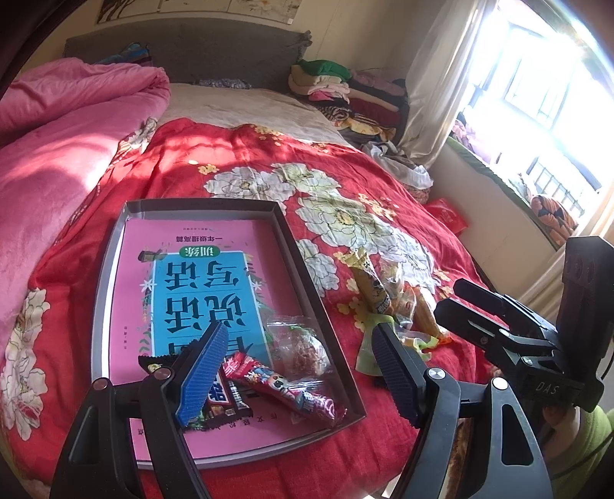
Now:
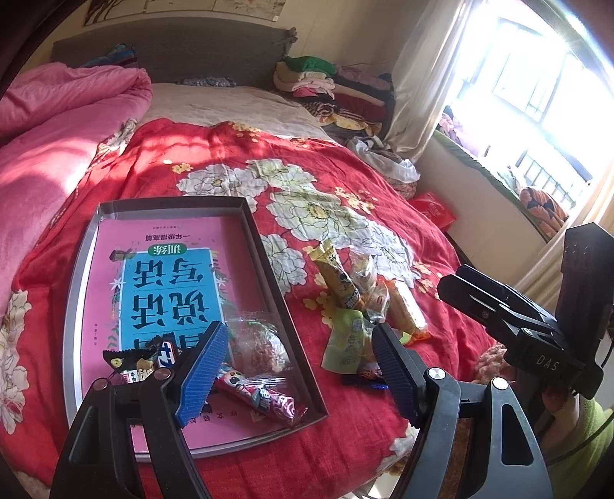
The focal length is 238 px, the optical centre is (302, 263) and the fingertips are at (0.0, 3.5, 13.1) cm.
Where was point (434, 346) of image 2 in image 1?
[454, 350]
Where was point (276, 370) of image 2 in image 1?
[318, 374]
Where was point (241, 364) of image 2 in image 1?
[281, 368]
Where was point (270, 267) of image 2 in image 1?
[307, 272]
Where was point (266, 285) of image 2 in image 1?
[302, 290]
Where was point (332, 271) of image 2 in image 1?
[366, 278]
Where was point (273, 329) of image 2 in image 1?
[313, 333]
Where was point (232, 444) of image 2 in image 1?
[273, 447]
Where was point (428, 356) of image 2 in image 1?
[450, 360]
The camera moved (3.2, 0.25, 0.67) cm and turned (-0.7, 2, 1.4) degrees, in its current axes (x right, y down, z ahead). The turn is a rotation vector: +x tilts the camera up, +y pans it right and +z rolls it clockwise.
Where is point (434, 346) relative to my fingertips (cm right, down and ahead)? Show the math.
Match in image 1: (454, 350)
Lens distortion: too large to triangulate
Estimated depth ≈ 28.3 cm
Right of the camera ≈ 18.6 cm
Down from the camera ≈ 11.8 cm
From the fingertips = (right, down, depth) - fingertips = (18.6, 11.8, 28.3) - (0.0, 3.5, 13.1) = (18.6, 8.3, 15.2) cm
Would the fingertips close on that exact spot? no
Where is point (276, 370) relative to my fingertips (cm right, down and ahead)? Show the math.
Match in image 1: (318, 374)
Lens distortion: too large to triangulate
Estimated depth ≈ 18.9 cm
Right of the camera ≈ -2.3 cm
Down from the camera ≈ 9.3 cm
From the fingertips = (right, down, depth) - fingertips = (-2.3, 9.3, 18.9) - (0.0, 3.5, 13.1) = (-2.3, 5.8, 5.8) cm
Would the fingertips close on that exact spot? no
